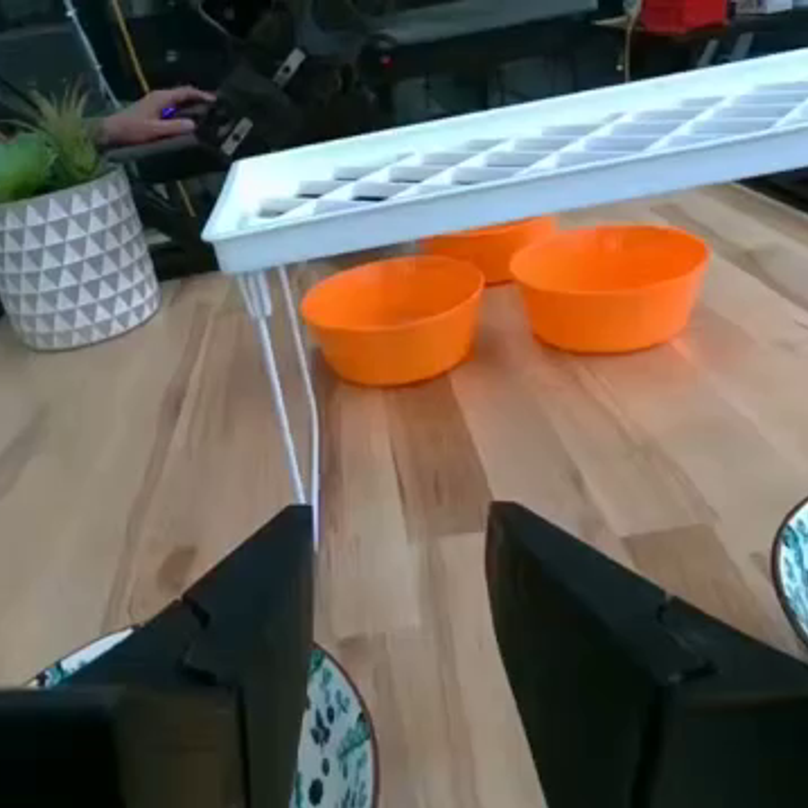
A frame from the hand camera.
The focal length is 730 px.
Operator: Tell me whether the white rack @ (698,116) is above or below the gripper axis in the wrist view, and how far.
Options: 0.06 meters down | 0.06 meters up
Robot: 0.06 meters up
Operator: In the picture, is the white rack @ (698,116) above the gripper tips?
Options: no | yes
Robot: yes
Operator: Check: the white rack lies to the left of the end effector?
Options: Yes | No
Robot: No
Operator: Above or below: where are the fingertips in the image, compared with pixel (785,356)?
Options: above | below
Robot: below
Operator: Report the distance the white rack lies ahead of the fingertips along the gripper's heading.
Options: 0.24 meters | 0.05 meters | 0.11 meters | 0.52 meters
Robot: 0.24 meters
